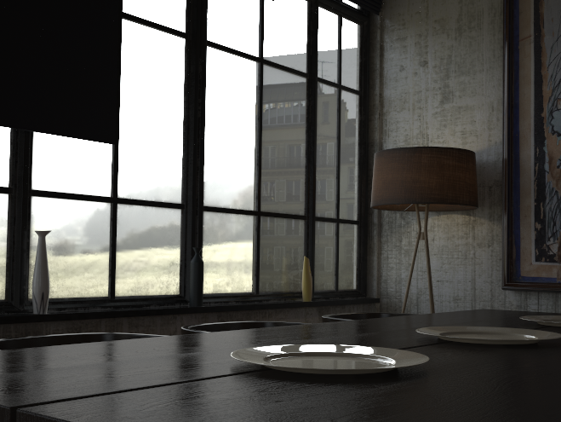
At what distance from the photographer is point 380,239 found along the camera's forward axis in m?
6.04

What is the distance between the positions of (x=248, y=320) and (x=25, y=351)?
2.70 meters

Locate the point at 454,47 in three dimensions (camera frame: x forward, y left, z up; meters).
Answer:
(5.73, -1.32, 1.24)

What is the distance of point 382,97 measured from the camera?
612 cm

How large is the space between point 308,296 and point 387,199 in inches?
34.2

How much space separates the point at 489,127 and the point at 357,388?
4228 millimetres

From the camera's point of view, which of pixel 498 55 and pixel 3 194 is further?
pixel 498 55

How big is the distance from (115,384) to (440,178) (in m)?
3.70

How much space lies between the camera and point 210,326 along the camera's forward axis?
11.2 ft

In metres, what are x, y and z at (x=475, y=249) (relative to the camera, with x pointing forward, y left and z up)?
(5.51, -1.43, -0.28)

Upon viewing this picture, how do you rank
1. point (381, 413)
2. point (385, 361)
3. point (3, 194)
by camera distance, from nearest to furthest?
point (381, 413)
point (385, 361)
point (3, 194)

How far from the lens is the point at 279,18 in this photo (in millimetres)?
5317

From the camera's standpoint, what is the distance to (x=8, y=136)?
370 centimetres

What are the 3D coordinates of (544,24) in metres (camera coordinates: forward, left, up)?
(5.23, -1.83, 1.29)

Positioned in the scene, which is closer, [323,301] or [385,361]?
[385,361]

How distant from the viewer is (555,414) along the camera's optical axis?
53.6 inches

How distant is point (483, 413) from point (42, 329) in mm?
2795

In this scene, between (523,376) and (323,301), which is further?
(323,301)

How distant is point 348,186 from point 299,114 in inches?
30.8

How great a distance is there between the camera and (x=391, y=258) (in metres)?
5.97

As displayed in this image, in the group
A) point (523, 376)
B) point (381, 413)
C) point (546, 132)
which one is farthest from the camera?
point (546, 132)

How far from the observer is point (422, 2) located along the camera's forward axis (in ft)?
19.5

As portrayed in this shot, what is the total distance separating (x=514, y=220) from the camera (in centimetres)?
527
